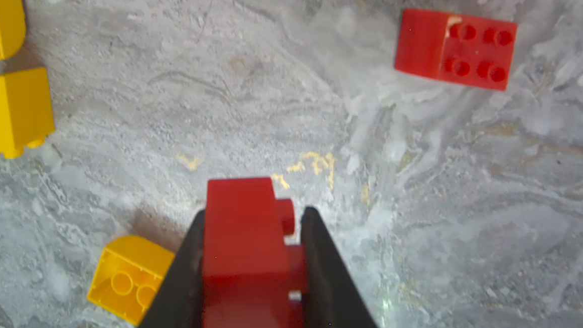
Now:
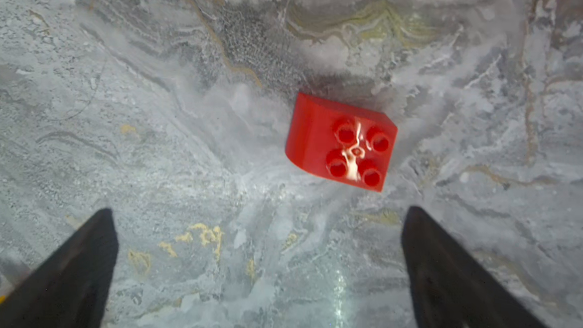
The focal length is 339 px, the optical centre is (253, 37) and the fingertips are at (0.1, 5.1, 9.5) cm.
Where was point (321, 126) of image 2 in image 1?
[438, 30]
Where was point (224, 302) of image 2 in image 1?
[340, 232]
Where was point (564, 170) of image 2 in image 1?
out of view
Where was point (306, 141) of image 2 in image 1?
[422, 48]
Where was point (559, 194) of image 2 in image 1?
out of view
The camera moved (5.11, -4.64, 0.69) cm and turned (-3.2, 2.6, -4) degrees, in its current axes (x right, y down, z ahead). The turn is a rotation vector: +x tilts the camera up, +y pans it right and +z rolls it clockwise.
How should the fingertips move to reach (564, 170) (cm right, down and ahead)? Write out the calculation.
Match in image 1: out of view, so can't triangulate
Estimated depth: about 17.4 cm
Right of the camera: about 16.0 cm
Down from the camera: about 6.4 cm
From the fingertips = (right, down, depth) - fingertips = (16.0, 6.4, 17.4) - (0.1, 5.1, 9.5) = (15.9, 1.3, 7.9) cm
Would closing now pinch that exact spot? no
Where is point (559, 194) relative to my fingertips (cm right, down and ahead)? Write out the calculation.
Match in image 1: out of view, so can't triangulate
Estimated depth: about 17.5 cm
Right of the camera: about 15.8 cm
Down from the camera: about 7.6 cm
From the fingertips = (right, down, depth) - fingertips = (15.8, 7.6, 17.5) - (0.1, 5.1, 9.5) = (15.7, 2.5, 8.0) cm
Would closing now pinch that exact spot? no
